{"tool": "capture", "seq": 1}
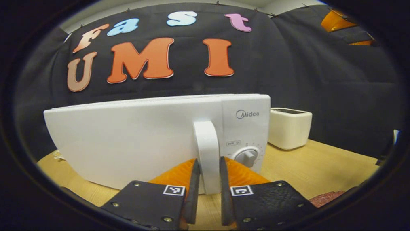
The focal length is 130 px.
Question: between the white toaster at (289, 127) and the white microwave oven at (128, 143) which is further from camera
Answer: the white toaster

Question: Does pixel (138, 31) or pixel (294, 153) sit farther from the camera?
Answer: pixel (138, 31)

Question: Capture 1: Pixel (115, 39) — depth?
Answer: 50.0 centimeters

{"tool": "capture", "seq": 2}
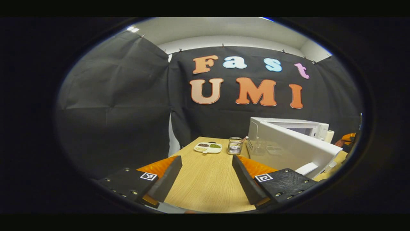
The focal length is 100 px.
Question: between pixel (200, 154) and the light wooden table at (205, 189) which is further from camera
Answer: pixel (200, 154)

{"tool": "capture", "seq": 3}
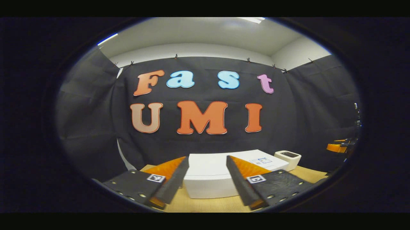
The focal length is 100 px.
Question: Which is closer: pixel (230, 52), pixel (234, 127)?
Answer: pixel (234, 127)

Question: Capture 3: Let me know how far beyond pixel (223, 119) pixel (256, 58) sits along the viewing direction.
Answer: 60.6 centimeters

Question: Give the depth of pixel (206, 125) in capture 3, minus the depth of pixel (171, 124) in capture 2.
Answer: -30.9 centimeters

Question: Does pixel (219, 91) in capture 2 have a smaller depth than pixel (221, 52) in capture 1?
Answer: no

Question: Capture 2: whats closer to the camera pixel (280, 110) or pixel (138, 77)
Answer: pixel (138, 77)

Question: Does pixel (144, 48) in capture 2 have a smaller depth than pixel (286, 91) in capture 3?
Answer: yes

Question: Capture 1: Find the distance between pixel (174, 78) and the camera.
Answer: 63.4 centimeters

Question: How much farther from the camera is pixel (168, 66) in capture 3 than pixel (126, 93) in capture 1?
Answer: 22.0 centimeters

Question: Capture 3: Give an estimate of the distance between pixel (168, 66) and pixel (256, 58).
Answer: 153.8 centimeters

